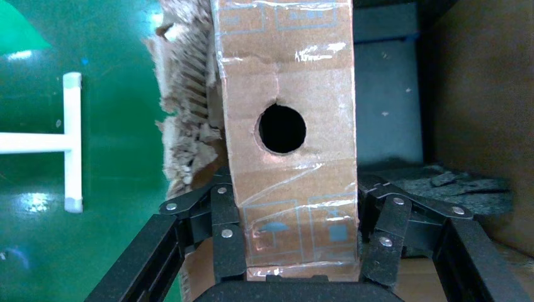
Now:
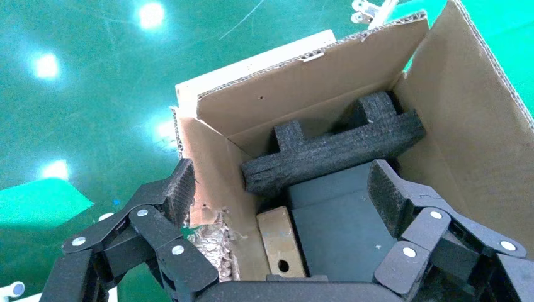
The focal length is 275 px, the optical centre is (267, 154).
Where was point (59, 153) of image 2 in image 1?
out of view
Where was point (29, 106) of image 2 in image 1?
out of view
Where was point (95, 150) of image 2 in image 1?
out of view
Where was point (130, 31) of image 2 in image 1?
out of view
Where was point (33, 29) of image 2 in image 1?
out of view
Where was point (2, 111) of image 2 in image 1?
out of view
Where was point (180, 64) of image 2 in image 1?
out of view
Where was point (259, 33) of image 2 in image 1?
out of view
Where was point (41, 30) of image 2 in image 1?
out of view
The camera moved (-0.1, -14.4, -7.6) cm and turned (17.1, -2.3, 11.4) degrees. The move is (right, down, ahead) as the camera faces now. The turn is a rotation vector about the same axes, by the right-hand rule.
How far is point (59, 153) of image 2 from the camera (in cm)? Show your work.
In image 1: out of view, so can't triangulate
Depth ≈ 49.2 cm
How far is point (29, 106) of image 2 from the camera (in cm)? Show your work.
In image 1: out of view, so can't triangulate
Depth ≈ 51.4 cm
